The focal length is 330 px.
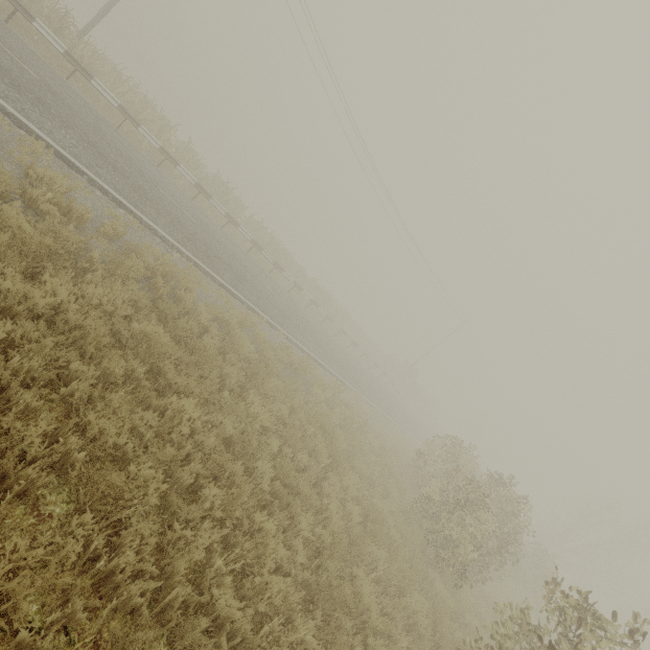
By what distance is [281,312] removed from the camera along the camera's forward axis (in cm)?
1558

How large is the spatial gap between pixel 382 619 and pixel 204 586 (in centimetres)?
366

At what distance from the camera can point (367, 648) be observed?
5110mm

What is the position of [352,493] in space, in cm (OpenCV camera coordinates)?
(69, 423, 842)

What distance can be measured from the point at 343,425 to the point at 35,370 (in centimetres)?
949

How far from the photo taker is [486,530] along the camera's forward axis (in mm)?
10399

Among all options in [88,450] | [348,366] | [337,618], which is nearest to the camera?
[88,450]

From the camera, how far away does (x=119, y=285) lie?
6.19 m

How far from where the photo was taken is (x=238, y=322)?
10.7 m

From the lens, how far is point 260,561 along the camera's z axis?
4710 mm

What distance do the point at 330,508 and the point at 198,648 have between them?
3.90m

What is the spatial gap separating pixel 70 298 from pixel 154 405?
1.98m

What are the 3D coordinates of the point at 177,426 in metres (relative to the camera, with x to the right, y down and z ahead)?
(-2.31, 1.59, 5.21)

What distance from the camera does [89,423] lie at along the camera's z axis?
12.7 feet

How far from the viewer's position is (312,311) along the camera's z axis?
85.6 feet

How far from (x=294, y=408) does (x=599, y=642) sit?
24.1ft

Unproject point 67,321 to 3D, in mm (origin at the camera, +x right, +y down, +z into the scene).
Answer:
(-3756, -56, 4856)

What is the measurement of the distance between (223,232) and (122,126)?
21.1 feet

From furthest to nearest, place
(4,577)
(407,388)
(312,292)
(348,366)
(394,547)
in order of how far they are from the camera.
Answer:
(407,388), (312,292), (348,366), (394,547), (4,577)

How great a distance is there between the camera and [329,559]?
578 cm

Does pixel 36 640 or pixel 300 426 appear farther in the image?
pixel 300 426

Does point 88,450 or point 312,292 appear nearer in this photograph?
point 88,450

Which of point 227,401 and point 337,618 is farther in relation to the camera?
point 227,401
